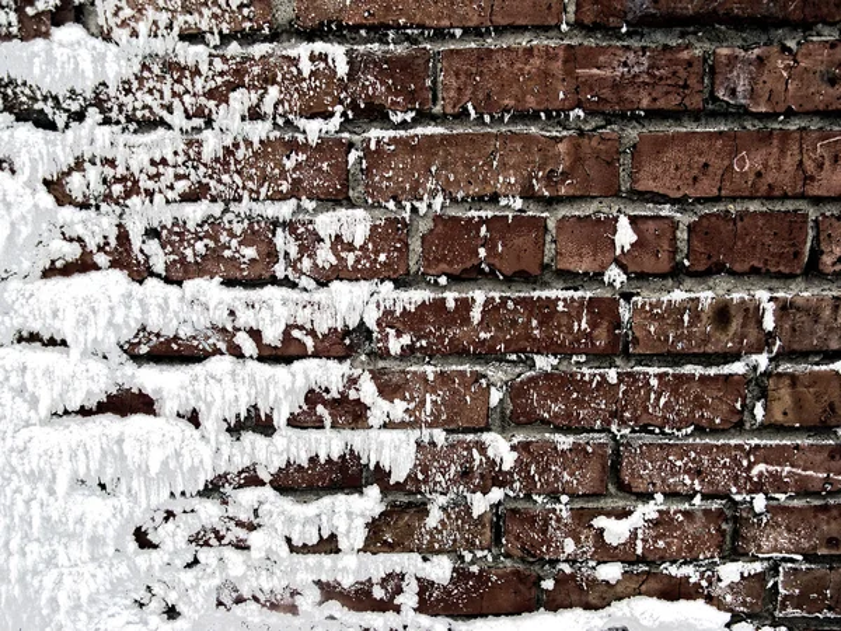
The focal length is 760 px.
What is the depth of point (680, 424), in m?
0.631
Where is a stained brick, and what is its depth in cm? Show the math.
Location: (571, 79)
Edges: (445, 79), (700, 79)
Size in pixels = 700 - 445 = 255 px
Actual size ≈ 20.3 cm
Depth = focal length · actual size / size in pixels = 760 · 20.3 / 255 = 60.5 cm
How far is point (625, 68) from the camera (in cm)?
60.4
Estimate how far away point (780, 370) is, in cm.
62.6
